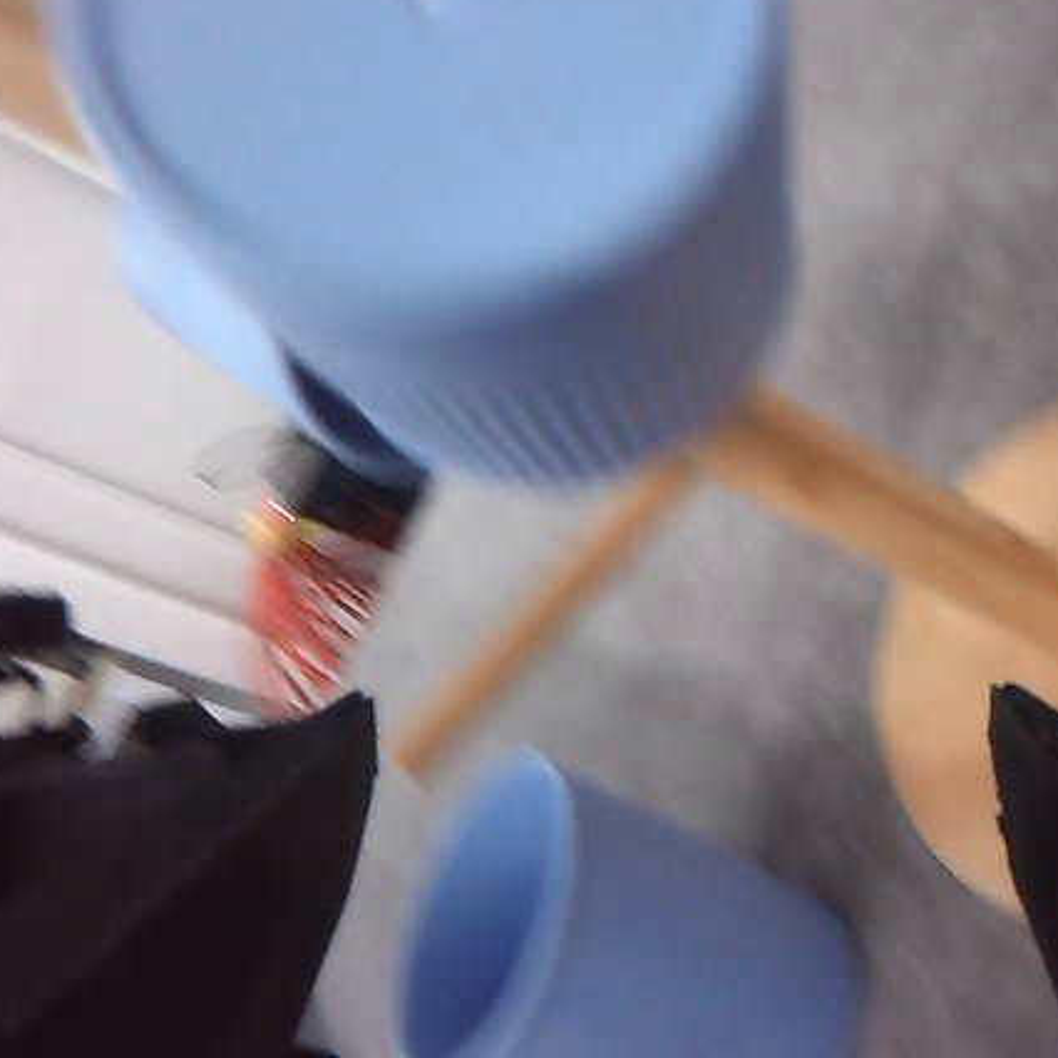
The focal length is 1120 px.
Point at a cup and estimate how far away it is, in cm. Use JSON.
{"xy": [584, 932], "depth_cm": 26.3}
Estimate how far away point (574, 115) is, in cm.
12.4
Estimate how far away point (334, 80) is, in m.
0.125
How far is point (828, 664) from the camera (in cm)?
39.5
